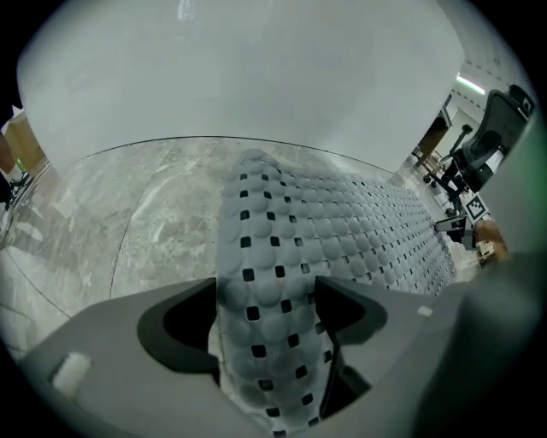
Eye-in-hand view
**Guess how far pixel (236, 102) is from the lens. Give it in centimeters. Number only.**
22

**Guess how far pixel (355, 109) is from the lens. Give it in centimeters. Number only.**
24

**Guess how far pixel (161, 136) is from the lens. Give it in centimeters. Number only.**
23

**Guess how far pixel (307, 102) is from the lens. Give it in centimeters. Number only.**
23

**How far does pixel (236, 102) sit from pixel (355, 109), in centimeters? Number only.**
29

